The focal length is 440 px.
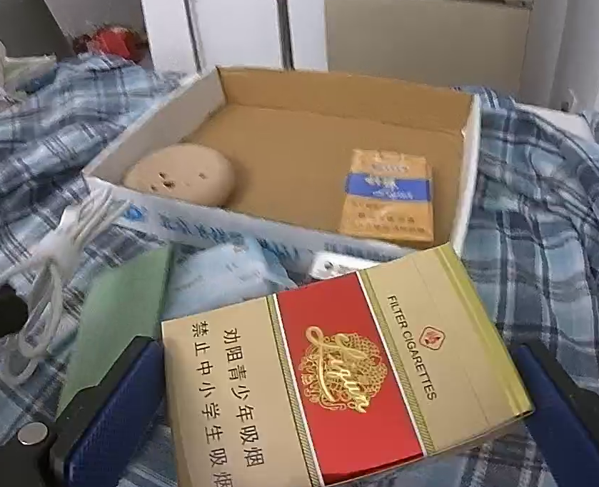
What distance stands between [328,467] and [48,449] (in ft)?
0.199

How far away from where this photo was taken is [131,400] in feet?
0.311

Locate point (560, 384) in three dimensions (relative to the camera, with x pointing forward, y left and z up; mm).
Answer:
(83, -58, -33)

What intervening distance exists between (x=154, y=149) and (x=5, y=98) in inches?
10.61

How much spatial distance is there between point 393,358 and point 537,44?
1.660 metres

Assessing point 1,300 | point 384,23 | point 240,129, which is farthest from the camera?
point 384,23

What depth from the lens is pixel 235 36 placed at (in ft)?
5.402

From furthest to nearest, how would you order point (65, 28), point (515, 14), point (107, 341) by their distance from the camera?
point (65, 28)
point (515, 14)
point (107, 341)

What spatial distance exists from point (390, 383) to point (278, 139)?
283 mm

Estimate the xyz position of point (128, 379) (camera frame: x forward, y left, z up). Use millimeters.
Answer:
(95, 41, -32)

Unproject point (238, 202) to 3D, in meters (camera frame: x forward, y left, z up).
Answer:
(0.300, 0.042, 0.028)

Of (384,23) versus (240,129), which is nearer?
(240,129)

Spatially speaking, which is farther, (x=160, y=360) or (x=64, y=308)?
(x=64, y=308)

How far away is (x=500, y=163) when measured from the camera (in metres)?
0.310

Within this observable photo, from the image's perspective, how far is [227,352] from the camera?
113 millimetres

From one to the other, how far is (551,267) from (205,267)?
0.200 m

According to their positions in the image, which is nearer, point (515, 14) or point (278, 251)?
point (278, 251)

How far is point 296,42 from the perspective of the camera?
1592 millimetres

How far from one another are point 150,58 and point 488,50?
262.8 cm

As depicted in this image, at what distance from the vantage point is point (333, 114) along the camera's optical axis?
37.3 cm

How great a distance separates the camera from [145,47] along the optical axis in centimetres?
295.1

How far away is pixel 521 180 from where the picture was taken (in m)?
0.292

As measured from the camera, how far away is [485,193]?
0.293 metres
